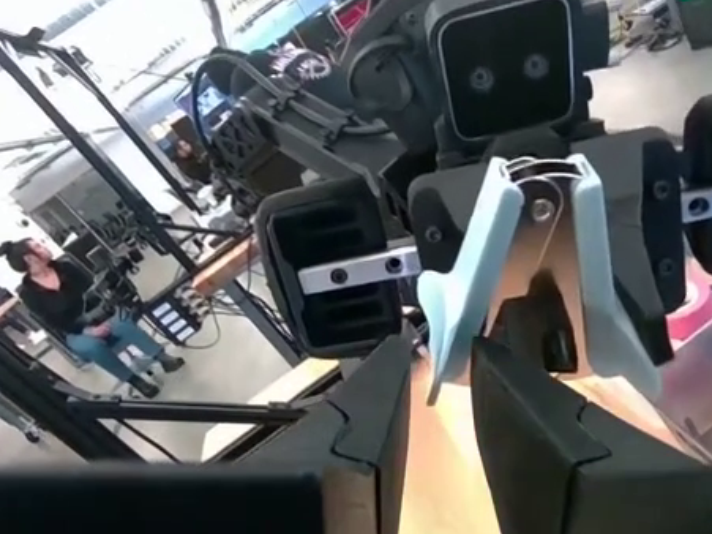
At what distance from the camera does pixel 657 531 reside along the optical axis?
0.044 metres

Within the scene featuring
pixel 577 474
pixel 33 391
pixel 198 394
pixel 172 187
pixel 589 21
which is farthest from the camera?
pixel 198 394

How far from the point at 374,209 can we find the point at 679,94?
329.1 centimetres

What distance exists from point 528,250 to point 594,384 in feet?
1.499

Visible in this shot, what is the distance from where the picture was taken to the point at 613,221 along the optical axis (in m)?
0.127

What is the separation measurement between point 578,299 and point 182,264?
7.301ft

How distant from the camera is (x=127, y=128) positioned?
9.870ft

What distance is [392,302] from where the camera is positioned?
19.0 centimetres

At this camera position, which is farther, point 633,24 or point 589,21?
point 633,24

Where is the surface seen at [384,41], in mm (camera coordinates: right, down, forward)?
(13, -98, 225)

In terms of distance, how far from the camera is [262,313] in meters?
2.068

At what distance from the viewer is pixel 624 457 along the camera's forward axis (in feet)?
0.189

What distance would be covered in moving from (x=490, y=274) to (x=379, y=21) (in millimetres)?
173

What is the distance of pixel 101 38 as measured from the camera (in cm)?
413.3

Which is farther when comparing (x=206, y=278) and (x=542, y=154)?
(x=206, y=278)

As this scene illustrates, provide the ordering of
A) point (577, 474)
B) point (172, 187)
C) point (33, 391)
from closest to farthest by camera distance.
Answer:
1. point (577, 474)
2. point (33, 391)
3. point (172, 187)

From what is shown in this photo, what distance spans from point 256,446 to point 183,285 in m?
1.427

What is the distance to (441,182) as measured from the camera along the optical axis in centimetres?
15.6

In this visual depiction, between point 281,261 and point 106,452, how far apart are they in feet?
2.113

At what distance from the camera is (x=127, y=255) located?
7.350ft

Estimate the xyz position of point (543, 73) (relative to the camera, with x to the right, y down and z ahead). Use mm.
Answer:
(64, -66, 171)

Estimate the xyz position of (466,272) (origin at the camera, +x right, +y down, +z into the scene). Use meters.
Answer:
(0.022, 0.001, 0.098)

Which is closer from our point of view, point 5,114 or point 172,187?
point 172,187
